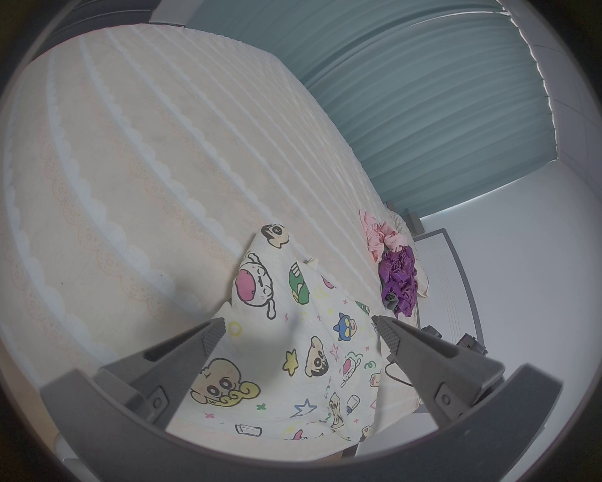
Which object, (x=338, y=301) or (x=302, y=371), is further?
(x=338, y=301)

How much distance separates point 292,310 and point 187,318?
9.6 cm

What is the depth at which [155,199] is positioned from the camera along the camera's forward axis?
0.395ft

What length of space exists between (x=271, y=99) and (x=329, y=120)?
0.693 meters

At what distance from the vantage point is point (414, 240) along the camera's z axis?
1451 millimetres

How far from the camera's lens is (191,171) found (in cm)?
15.7

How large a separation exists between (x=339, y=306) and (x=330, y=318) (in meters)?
0.026

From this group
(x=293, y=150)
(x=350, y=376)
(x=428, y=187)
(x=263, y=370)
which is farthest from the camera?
(x=428, y=187)

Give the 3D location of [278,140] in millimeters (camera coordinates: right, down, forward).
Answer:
(-49, -222, 322)

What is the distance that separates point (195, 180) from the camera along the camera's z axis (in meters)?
0.159

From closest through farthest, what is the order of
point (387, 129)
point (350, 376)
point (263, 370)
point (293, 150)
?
point (263, 370), point (350, 376), point (293, 150), point (387, 129)

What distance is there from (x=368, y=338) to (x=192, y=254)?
29.8 centimetres

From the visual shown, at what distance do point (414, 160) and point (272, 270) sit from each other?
1.719 meters

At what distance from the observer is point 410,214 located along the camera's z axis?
63.75 inches

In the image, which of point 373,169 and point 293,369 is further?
point 373,169

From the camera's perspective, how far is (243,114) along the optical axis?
0.260 meters

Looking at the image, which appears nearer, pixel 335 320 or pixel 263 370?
pixel 263 370

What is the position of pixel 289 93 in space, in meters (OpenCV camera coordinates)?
(-0.044, -0.602, 0.520)

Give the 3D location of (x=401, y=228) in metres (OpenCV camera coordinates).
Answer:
(0.827, -0.106, 1.197)

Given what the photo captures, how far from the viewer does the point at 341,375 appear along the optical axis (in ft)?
0.584

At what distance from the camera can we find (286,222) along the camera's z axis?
0.255 meters

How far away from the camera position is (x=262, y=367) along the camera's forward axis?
10.1 centimetres

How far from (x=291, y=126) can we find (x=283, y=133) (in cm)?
7.8
